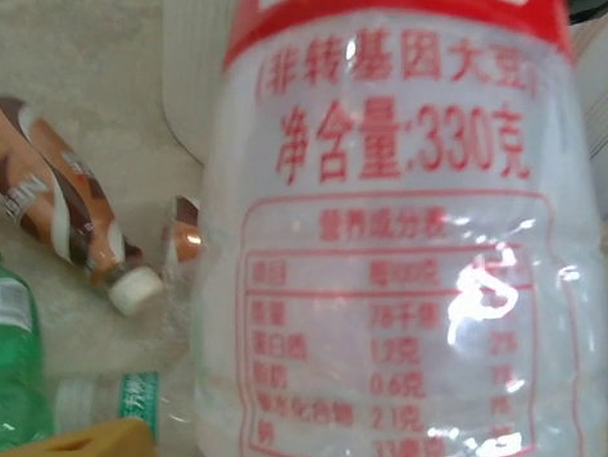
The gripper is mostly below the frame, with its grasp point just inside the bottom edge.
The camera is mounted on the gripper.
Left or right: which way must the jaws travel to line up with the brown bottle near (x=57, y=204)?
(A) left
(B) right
(A)
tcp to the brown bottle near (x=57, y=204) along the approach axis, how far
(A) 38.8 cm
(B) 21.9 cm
(B)
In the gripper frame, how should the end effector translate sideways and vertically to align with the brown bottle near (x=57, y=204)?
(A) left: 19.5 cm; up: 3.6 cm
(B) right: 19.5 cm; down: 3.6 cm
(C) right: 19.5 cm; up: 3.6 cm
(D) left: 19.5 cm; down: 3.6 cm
(D)
